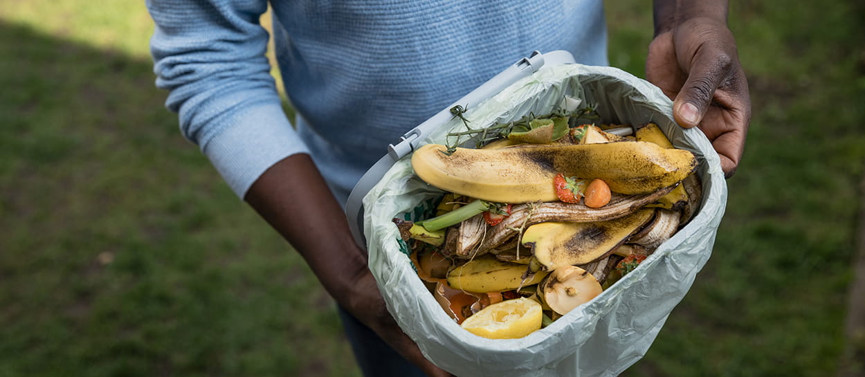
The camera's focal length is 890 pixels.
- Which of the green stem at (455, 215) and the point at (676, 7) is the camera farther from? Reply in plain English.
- Ranking the green stem at (455, 215) and the point at (676, 7) by depth, the farther comes out as the point at (676, 7).
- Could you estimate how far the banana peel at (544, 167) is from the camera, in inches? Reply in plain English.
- Measured from the camera, the banana peel at (544, 167) is 25 in away.
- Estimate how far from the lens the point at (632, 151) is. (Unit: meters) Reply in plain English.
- Along the camera's viewing axis, the point at (632, 151) is 0.61 m out.
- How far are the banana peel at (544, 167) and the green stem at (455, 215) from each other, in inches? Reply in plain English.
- The distance from the banana peel at (544, 167) to the green stem at (455, 215) is 3 in.
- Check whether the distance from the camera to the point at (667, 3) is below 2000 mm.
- Yep.
